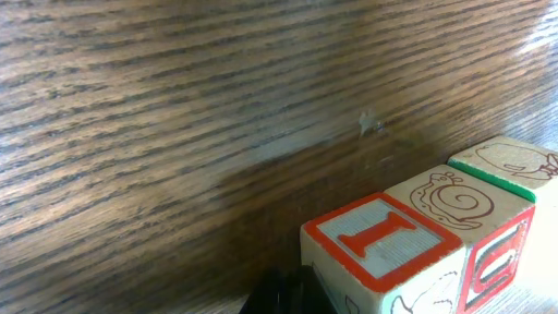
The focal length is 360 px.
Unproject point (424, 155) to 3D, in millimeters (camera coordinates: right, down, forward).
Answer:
(46, -1, 111)

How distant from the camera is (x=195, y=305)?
86 millimetres

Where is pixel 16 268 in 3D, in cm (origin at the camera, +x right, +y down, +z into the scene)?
(-4.6, 2.0, 6.3)

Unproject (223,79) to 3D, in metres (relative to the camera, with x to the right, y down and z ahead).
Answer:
(-0.011, -0.015, 0.069)

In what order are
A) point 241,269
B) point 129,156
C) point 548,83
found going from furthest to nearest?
point 548,83 > point 241,269 > point 129,156

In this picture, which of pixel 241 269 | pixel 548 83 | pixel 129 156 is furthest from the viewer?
pixel 548 83

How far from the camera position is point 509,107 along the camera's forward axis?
127 millimetres

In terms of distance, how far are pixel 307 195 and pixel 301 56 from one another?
0.035 m

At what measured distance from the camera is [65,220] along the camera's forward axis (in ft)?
0.211

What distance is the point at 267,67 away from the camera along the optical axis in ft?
0.239

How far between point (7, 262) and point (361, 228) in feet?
0.240

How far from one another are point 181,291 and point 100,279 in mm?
19

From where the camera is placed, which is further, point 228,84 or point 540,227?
point 540,227

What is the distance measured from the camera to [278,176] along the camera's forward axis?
0.277ft

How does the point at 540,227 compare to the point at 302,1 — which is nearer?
the point at 302,1

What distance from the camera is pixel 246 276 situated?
0.091 metres

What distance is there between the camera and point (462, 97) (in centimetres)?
11.0

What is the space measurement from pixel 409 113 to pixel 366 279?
0.163ft

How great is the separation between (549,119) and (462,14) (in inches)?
3.38

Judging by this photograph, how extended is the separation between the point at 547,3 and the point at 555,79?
0.117 feet

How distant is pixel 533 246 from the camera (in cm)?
10.7

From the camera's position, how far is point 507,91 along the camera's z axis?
0.122 metres

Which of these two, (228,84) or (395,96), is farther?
(395,96)
